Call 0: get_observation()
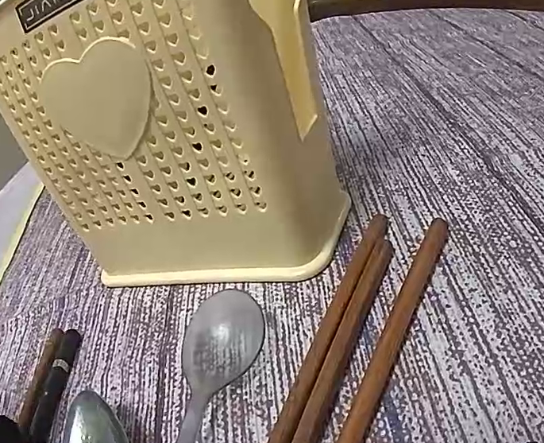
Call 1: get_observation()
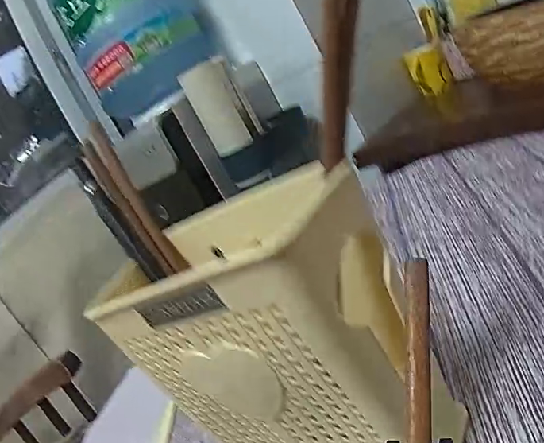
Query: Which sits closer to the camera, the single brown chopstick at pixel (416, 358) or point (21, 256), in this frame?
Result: Between point (21, 256) and the single brown chopstick at pixel (416, 358), the nearer to the camera turns out to be the single brown chopstick at pixel (416, 358).
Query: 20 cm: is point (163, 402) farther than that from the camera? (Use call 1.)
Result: Yes
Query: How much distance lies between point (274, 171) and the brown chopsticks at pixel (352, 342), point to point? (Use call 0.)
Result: The vector from point (274, 171) to the brown chopsticks at pixel (352, 342) has a length of 6.7 cm.
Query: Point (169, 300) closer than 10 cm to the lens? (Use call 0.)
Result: No
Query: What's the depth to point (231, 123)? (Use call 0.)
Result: In camera coordinates, point (231, 123) has a depth of 17.0 cm.
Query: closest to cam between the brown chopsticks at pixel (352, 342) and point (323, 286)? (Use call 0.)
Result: In the depth comparison of the brown chopsticks at pixel (352, 342) and point (323, 286), the closer one is the brown chopsticks at pixel (352, 342).
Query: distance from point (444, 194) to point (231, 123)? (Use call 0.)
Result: Point (444, 194) and point (231, 123) are 10.9 cm apart.
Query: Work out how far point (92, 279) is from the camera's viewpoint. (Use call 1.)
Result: The distance from the camera to point (92, 279) is 105.8 cm.
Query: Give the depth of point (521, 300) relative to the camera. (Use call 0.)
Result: From the look of it, point (521, 300) is 15.6 cm from the camera.
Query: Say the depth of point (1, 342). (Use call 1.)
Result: From where the picture was taken, point (1, 342) is about 90.1 cm away.
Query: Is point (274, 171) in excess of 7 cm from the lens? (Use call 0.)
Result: Yes
